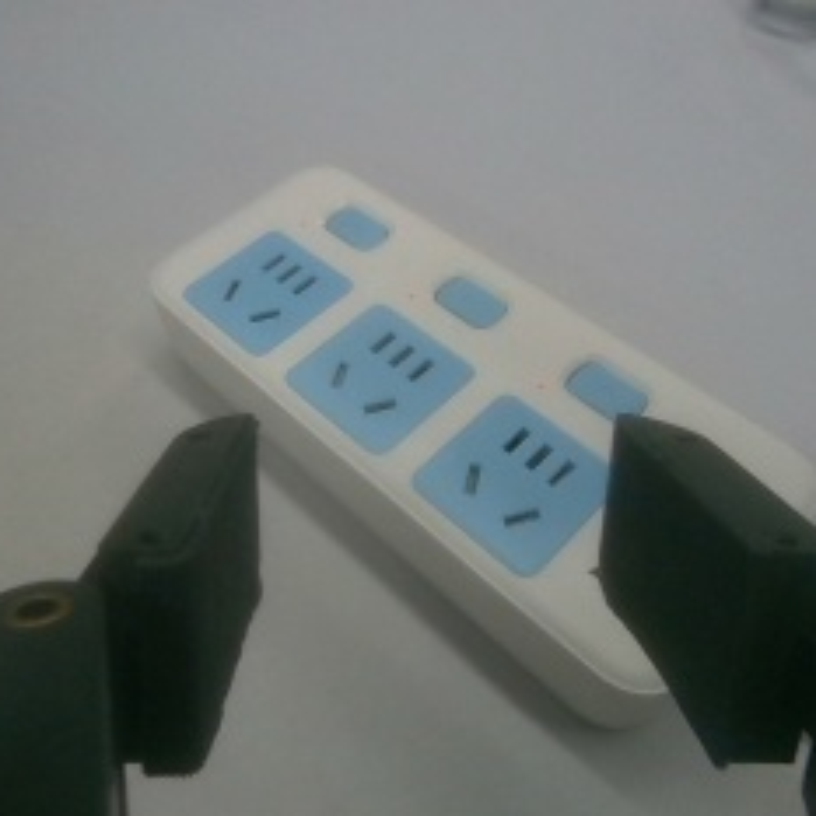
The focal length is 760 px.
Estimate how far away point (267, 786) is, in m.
0.16
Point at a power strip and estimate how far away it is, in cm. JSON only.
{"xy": [436, 386], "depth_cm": 18.1}
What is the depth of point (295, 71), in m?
0.31
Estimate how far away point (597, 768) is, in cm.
16.1
